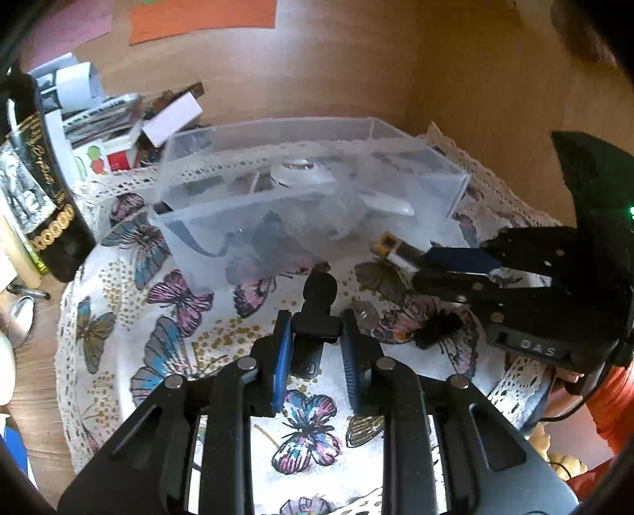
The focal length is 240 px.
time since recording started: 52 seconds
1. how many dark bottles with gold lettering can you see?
just one
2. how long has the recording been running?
52 seconds
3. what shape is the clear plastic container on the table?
rectangular box
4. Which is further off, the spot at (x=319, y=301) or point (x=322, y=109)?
point (x=322, y=109)
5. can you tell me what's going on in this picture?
a black gripper reaches over a table with a butterfly-patterned cloth, a clear plastic bin and a dark bottle, while another black gripper-like device comes in from the right.
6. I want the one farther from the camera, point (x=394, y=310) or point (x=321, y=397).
point (x=394, y=310)
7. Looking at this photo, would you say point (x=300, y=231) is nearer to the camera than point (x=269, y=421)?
no
